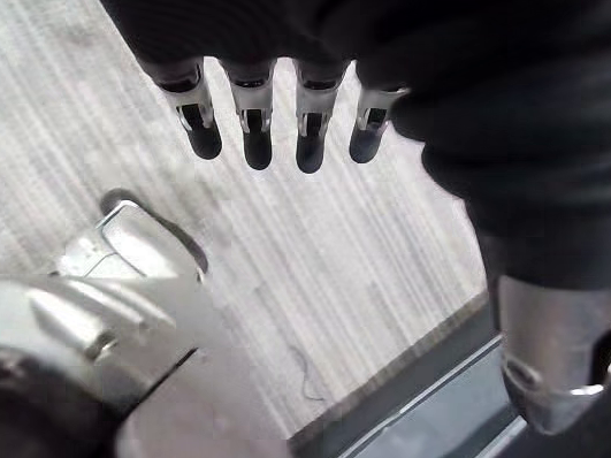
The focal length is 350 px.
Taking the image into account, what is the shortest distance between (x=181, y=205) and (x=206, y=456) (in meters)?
0.454

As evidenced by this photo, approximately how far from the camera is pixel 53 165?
503 mm

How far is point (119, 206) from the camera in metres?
0.507

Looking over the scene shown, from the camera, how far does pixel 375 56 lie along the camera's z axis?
2.58 inches

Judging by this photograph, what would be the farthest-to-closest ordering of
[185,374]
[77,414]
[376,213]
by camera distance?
[376,213], [185,374], [77,414]

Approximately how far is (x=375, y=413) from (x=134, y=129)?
57.5 cm

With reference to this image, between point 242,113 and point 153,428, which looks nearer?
point 153,428

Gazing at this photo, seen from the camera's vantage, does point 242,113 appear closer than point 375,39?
No

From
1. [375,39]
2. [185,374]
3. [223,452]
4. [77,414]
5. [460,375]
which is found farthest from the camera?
[460,375]

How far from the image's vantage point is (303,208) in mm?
595

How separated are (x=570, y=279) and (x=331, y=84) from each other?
9.8 centimetres

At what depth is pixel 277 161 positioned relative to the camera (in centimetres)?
58.9

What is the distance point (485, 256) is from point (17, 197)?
608 mm

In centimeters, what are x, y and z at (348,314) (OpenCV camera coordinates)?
(7.5, 15.0, 60.5)

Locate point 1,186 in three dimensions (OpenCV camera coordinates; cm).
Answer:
(-42.6, -5.9, 48.4)

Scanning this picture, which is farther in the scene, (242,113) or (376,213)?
(376,213)

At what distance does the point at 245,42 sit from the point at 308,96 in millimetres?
54

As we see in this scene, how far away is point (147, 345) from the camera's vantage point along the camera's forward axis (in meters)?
0.167

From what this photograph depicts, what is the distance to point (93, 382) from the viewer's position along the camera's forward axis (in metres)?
0.133

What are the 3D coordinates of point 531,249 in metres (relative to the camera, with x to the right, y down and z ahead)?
(0.043, 0.004, 0.068)

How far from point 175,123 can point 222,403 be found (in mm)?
467

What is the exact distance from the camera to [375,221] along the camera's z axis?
24.67 inches

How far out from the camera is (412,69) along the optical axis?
0.063 m
